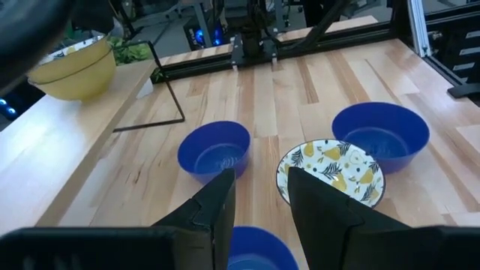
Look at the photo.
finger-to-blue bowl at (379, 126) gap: 35.6cm.
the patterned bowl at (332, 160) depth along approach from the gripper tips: 21.0cm.
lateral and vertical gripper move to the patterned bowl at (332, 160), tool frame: 11.5cm right and 8.9cm down.
